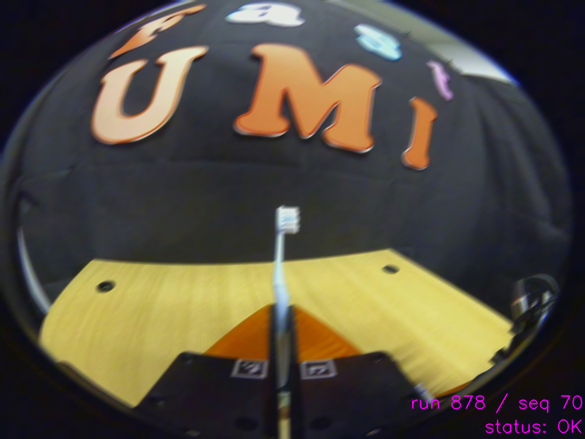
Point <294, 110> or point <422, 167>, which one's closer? point <294, 110>
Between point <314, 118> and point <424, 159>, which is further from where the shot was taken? point <424, 159>
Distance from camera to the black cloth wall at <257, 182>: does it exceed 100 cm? no
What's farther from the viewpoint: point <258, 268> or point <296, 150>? point <258, 268>
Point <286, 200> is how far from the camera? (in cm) 53.4 cm
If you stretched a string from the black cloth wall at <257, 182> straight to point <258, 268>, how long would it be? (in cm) 29.3 cm
